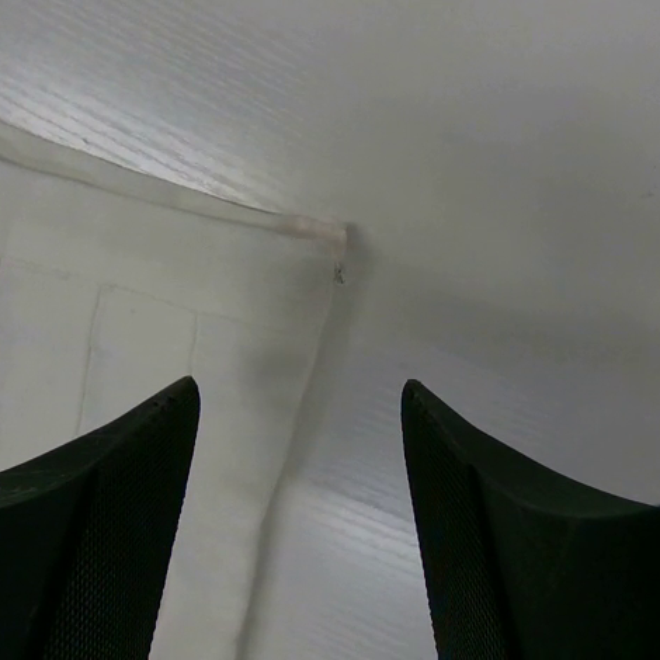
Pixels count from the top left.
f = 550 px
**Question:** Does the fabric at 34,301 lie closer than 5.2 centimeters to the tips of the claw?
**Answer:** no

